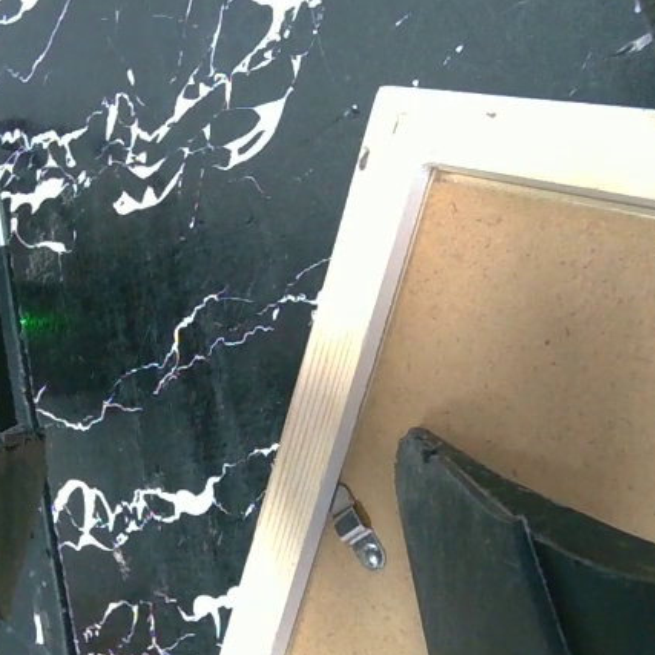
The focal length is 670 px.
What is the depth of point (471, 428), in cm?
14.7
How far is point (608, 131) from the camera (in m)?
0.123
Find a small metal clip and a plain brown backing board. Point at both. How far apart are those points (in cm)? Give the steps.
Small metal clip: at (355, 531), depth: about 16.6 cm
Plain brown backing board: at (643, 353), depth: about 12.5 cm
Gap in the image plane: about 6.5 cm
Depth gap = 16.6 - 12.5 = 4.1 cm
Total distance = sqrt(gap in the image plane^2 + depth gap^2) = sqrt(6.5^2 + 4.1^2) = 7.7 cm
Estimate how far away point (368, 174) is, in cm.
15.3
